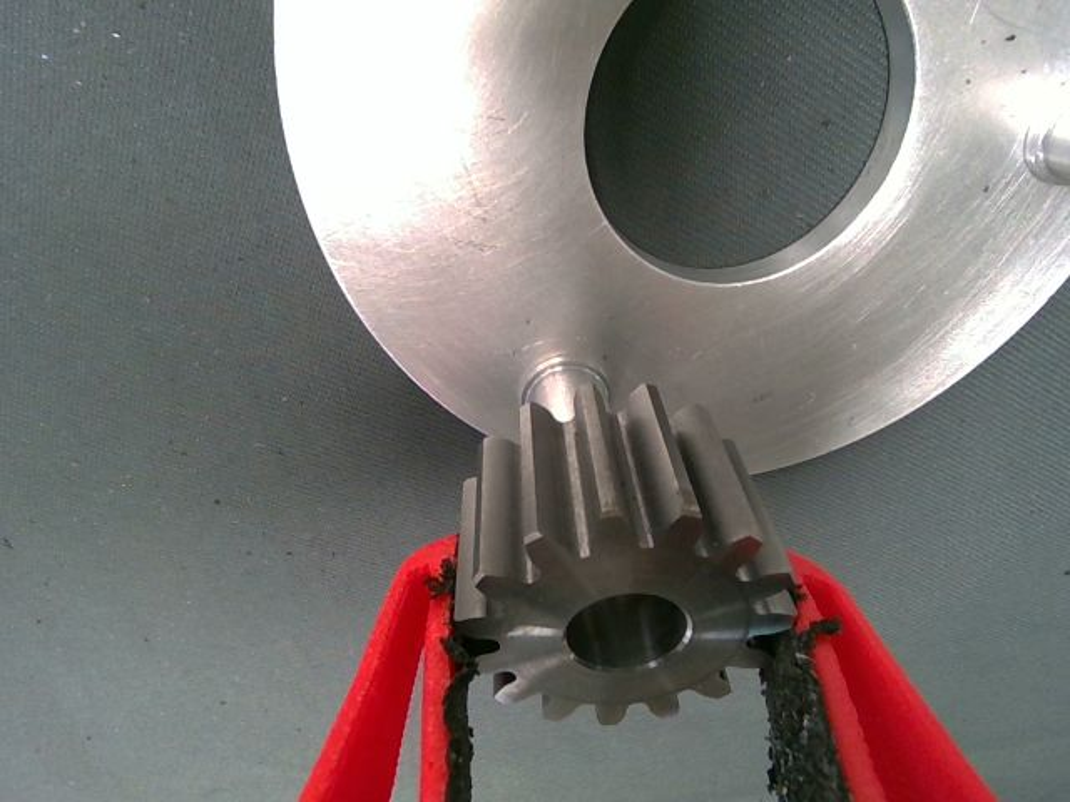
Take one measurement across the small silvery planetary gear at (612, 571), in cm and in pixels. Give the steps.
Physical size ≈ 4.6 cm
Edge pixels: (532, 403), (678, 708)
Size in pixels = sqrt((678 - 532)^2 + (708 - 403)^2) = 338 px
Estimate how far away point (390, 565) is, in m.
0.148
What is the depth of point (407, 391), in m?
0.124
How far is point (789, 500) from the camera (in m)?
0.149
